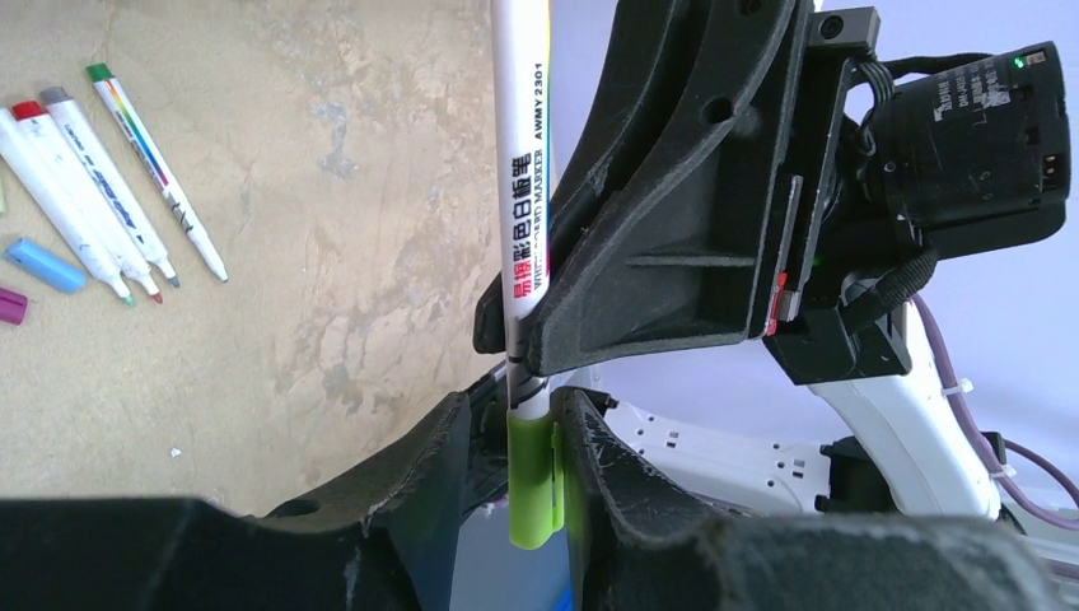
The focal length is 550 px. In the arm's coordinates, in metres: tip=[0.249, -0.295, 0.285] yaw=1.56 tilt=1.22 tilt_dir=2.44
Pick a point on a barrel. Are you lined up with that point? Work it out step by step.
Barrel: at (526, 166)
Where the gripper would land if lowered vertically: (74, 347)
Error right in the image ≈ -0.036 m, after correcting for the viewing angle (in raw pixels, the point is right of the landing spot)
Error up in the image ≈ 0.054 m
Image right, in the arm's axes = (cos(yaw), sin(yaw)) = (cos(1.56), sin(1.56)) = (0.011, 1.000)
Image up, in the arm's axes = (-sin(yaw), cos(yaw)) = (-1.000, 0.011)
Move = error right · image right + error up · image up = -0.036 · (0.011, 1.000) + 0.054 · (-1.000, 0.011) = (-0.054, -0.035) m
New position = tip + move = (0.249, -0.295) + (-0.054, -0.035) = (0.195, -0.330) m
Length of the move = √((-0.054)² + (-0.035)²) = 0.064 m
Lined up (within 0.02 m)? 0.064 ≥ 0.02, so no
